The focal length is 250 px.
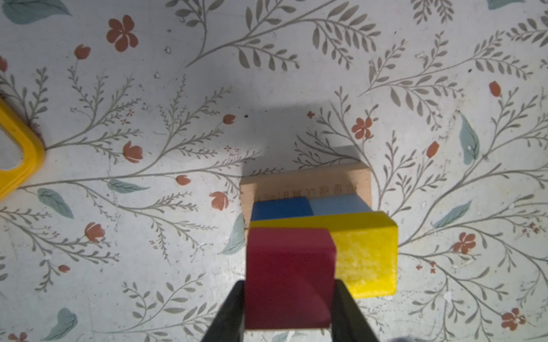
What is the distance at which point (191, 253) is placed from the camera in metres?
0.17

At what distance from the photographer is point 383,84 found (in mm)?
141

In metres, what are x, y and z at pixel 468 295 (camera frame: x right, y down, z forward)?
(0.141, 0.084, 0.177)

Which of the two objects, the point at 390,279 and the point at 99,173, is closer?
the point at 390,279

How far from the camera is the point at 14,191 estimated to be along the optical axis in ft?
0.51

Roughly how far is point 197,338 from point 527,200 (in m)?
0.24

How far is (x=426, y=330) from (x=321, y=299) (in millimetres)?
152

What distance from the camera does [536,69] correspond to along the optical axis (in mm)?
140

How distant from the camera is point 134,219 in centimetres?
15.9

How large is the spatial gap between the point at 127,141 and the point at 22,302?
4.75 inches

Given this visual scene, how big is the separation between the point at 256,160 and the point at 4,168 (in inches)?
5.19

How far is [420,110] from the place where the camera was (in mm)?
145

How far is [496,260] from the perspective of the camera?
171mm

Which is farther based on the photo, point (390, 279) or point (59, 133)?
point (59, 133)

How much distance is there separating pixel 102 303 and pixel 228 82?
15.5 centimetres

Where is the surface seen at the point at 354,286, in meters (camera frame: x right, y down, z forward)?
(0.033, 0.044, 0.102)

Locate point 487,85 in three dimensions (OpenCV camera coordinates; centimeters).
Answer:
(13.1, -4.9, 14.2)

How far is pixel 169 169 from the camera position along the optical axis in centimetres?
15.2

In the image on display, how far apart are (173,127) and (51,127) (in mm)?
67

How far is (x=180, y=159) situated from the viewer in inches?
5.93
